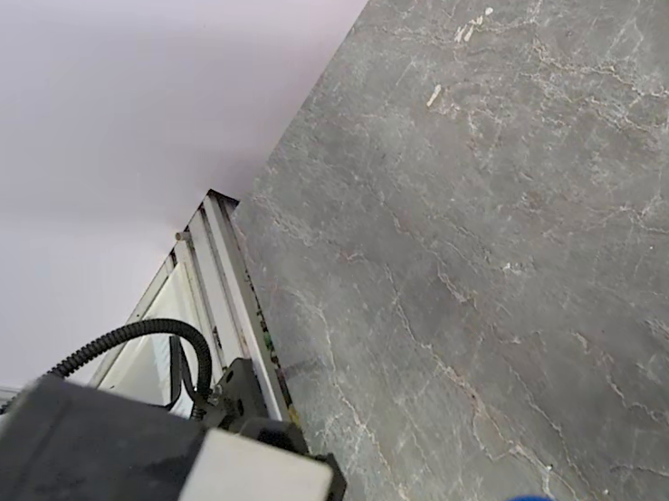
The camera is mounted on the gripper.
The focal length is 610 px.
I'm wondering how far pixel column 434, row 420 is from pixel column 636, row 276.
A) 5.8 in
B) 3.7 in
A) 5.8 in
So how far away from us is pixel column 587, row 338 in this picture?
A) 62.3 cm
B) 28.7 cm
B) 28.7 cm
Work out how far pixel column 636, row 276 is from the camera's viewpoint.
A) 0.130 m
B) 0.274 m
B) 0.274 m
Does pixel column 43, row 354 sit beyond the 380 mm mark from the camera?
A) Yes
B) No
A) Yes
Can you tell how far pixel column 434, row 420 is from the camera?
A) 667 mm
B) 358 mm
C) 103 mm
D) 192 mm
B) 358 mm
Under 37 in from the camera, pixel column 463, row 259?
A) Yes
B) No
A) Yes
